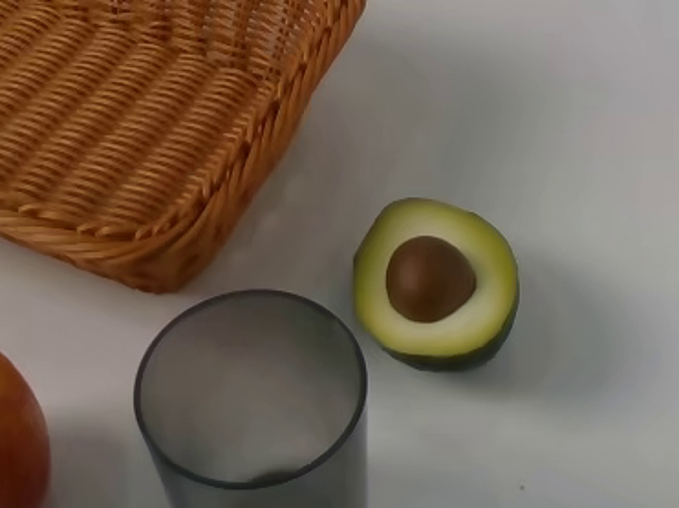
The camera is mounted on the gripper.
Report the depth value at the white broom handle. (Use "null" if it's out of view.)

null

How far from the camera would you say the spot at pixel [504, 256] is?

43.1cm

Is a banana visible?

No

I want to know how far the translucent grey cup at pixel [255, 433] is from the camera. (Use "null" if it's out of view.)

40.4cm

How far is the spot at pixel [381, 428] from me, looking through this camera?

42.8cm

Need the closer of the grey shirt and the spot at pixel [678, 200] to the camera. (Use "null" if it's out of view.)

null

